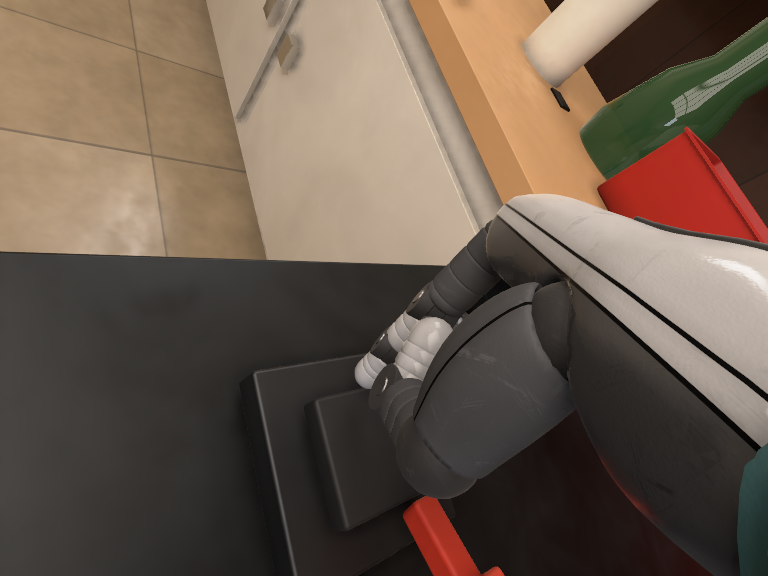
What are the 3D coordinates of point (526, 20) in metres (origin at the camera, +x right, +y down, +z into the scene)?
(0.378, -0.709, 1.080)

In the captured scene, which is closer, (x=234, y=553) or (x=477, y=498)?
(x=234, y=553)

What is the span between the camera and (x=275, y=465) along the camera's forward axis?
16.3 centimetres

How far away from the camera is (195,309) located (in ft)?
0.620

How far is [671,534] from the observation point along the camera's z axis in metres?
0.059

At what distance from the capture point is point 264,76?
127.5 centimetres

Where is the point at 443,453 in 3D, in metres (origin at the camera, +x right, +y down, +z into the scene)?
(0.014, 0.038, 0.093)

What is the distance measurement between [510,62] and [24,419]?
0.897 m

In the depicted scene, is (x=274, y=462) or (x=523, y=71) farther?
(x=523, y=71)

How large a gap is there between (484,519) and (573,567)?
0.084 m

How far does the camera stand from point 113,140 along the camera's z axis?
120.3 centimetres

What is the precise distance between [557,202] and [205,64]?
1.836 meters

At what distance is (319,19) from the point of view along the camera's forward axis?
997 mm

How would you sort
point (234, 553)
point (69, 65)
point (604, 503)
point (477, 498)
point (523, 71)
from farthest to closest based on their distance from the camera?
point (69, 65), point (523, 71), point (604, 503), point (477, 498), point (234, 553)

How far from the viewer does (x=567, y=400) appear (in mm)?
81

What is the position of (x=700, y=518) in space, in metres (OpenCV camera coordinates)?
(0.040, 0.029, 0.052)

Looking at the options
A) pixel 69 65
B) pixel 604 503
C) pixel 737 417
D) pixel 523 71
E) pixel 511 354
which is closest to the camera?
pixel 737 417

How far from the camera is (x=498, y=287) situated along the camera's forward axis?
153 millimetres

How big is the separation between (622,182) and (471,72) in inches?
13.29

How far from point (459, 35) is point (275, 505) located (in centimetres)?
74.1

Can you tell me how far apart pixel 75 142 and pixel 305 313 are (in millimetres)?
1288

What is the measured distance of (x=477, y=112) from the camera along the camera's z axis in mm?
638
